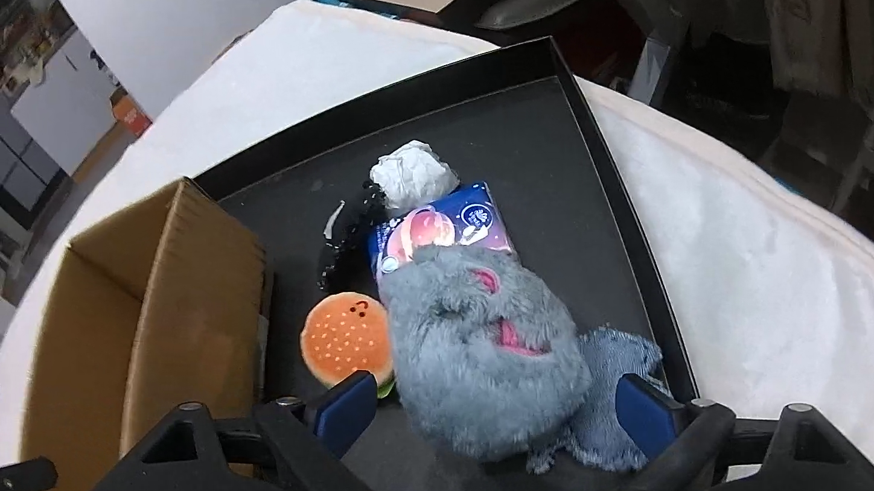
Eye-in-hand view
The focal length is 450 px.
Q: Which sits further from the lens, the grey plush toy at pixel 491,368 or the black tray? Return JSON.
A: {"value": "black tray"}
Q: I'm curious how wide the grey plush toy at pixel 491,368 is. I need it in centimeters. Return JSON.
A: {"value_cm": 6.4}
